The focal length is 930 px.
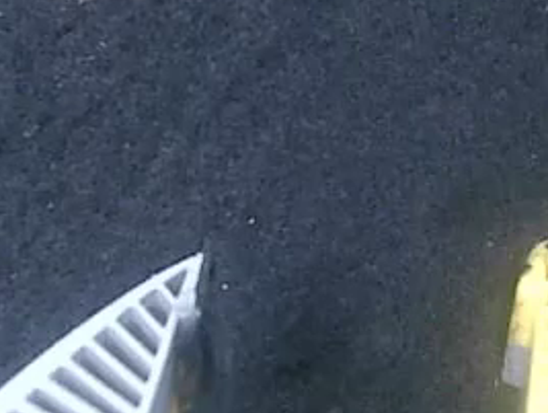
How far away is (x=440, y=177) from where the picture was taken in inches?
7.01

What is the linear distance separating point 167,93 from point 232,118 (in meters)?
0.01

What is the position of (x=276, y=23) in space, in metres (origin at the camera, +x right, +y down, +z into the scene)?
(0.000, -0.036, 0.183)

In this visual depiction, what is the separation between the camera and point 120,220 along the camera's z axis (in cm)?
16.7

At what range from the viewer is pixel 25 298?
161mm

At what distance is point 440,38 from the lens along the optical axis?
0.19 meters

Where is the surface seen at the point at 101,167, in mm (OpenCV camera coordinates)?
(-31, -7, 169)

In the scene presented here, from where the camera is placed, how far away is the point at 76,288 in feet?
0.53

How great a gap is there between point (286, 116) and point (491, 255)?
0.154ft

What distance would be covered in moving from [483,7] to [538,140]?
0.03 meters

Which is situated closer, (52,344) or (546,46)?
(52,344)

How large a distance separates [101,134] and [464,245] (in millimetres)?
70

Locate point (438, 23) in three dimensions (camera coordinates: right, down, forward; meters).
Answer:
(0.034, -0.037, 0.189)

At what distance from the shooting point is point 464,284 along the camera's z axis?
0.564ft

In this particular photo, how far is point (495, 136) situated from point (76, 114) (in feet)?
0.26

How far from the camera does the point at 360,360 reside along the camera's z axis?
0.542ft

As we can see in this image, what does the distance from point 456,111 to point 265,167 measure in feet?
0.13

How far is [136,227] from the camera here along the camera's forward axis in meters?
0.17

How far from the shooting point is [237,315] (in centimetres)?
16.4
